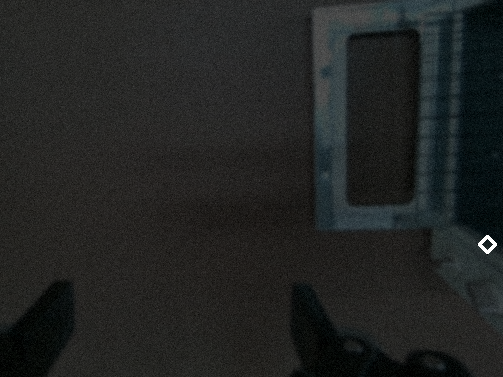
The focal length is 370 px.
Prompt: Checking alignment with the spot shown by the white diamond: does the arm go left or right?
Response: right

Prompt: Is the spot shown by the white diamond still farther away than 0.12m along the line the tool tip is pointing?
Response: Yes.

